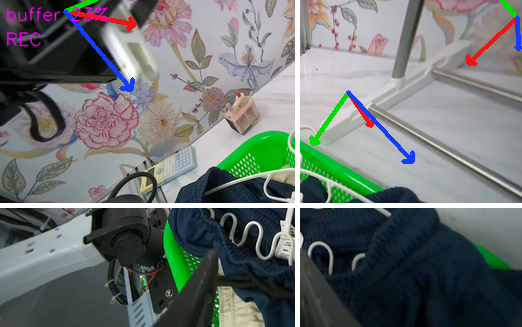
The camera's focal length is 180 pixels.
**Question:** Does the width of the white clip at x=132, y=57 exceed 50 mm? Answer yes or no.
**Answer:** no

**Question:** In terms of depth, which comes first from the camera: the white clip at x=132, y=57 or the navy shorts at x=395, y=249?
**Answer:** white clip

